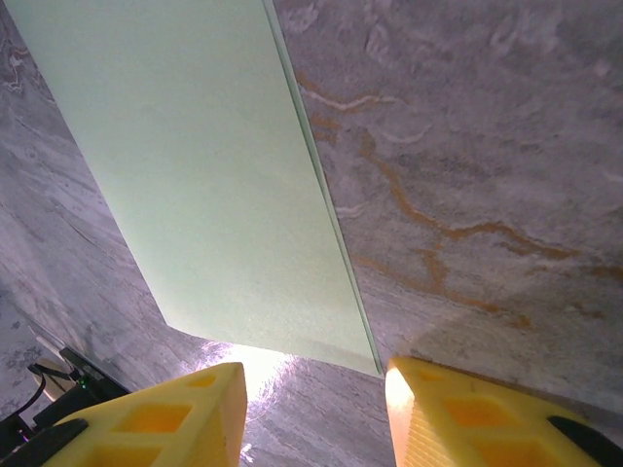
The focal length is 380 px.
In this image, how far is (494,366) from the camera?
0.076 metres

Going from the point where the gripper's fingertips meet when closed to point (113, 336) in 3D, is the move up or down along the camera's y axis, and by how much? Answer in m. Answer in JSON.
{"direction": "down", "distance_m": 0.040}

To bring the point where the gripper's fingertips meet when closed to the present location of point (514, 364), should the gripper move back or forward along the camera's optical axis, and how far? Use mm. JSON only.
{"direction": "back", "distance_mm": 21}

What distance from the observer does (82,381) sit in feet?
1.358

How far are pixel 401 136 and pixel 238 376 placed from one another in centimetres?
6.2

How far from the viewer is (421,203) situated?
0.220 feet

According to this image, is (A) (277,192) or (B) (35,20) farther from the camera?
(B) (35,20)

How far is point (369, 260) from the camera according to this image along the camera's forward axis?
0.082 m

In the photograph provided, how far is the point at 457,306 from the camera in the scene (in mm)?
74

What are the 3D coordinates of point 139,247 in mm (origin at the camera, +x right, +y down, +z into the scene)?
(-72, 6, 157)

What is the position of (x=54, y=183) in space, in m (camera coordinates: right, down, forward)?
(-0.123, -0.024, 0.180)

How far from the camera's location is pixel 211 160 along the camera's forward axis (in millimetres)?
97

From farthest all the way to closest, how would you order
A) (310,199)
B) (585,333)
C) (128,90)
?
(128,90), (310,199), (585,333)

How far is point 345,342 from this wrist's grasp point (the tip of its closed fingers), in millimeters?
14

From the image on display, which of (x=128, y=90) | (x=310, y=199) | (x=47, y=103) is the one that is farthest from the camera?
(x=47, y=103)

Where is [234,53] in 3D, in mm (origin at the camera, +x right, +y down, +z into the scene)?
(-16, -36, 75)

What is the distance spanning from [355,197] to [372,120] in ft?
0.053

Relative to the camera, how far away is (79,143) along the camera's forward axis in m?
0.140

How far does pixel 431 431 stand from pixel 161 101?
0.313 ft

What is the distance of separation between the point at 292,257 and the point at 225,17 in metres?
0.055

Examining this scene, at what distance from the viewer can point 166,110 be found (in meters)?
0.098

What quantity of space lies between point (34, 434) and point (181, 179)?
421 mm

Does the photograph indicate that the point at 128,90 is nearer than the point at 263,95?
No

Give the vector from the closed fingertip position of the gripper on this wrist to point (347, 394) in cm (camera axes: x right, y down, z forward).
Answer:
(0.9, 1.4, 2.3)

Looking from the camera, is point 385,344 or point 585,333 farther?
point 385,344

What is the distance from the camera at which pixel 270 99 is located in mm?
76
